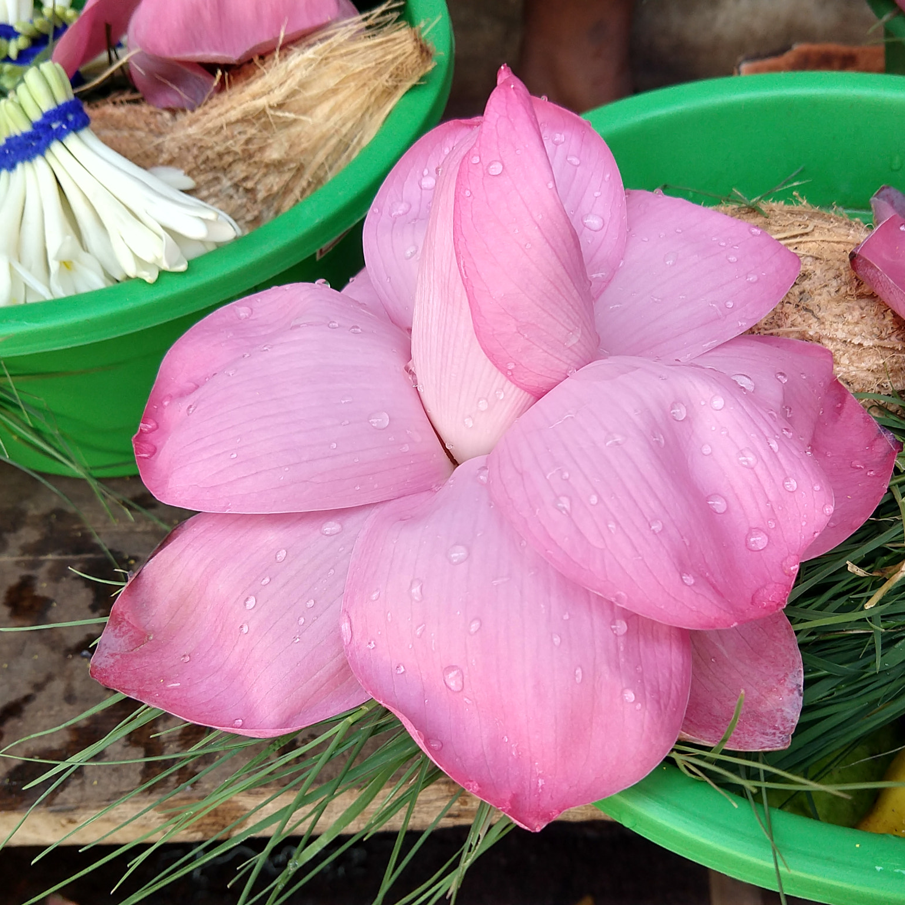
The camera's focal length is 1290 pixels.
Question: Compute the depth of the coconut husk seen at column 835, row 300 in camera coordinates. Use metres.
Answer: Roughly 0.384 m.

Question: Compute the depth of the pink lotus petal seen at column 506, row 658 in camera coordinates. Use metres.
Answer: Roughly 0.265 m.

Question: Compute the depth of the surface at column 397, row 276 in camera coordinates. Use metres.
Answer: Roughly 0.338 m.

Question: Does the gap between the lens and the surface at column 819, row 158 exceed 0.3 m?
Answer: Yes

